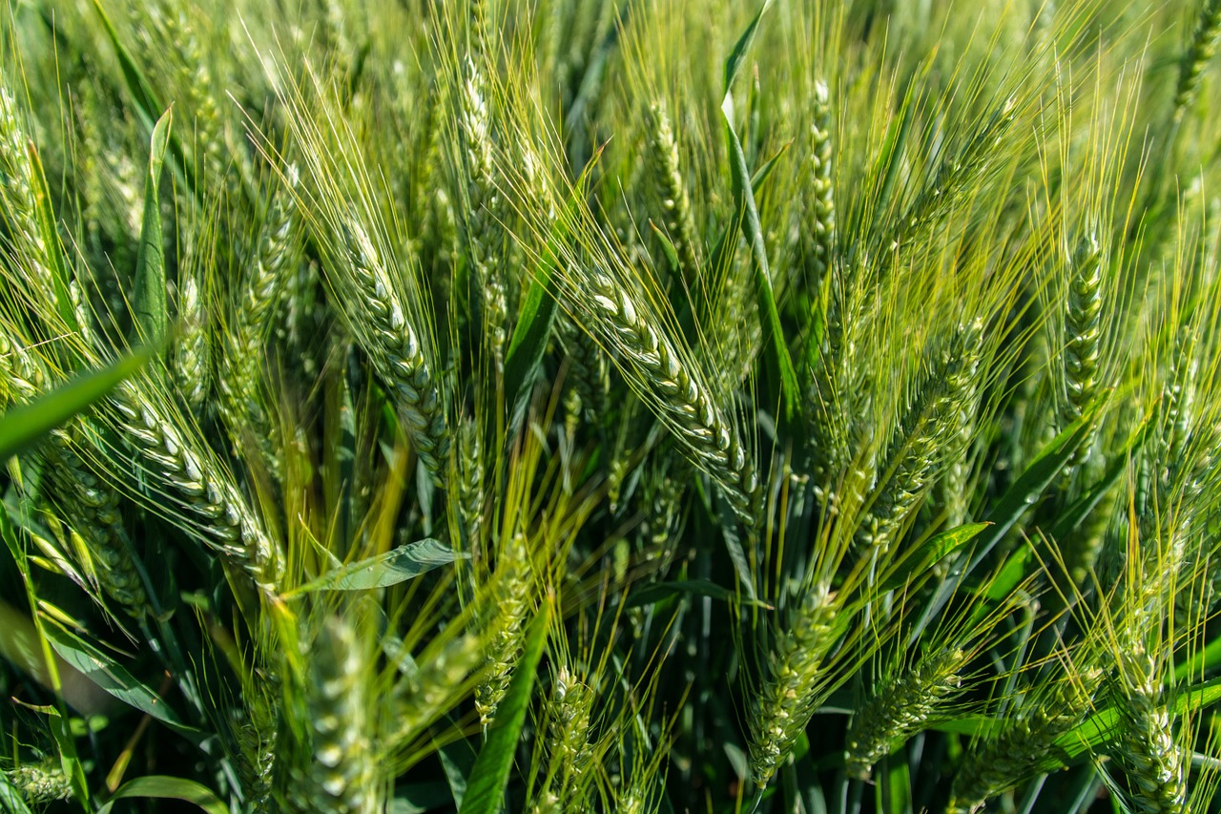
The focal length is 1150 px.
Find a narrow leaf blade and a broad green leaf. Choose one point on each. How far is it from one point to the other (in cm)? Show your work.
Narrow leaf blade: pixel (152, 243), depth ≈ 37.2 cm
Broad green leaf: pixel (541, 302), depth ≈ 38.5 cm
Gap in the image plane ≈ 12.6 cm
Depth gap = 38.5 - 37.2 = 1.3 cm
Distance = √(gap in the image plane² + depth gap²) = √(12.6² + 1.3²) = 12.7 cm
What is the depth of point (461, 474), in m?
0.369
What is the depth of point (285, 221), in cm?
39.9
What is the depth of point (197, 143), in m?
0.480
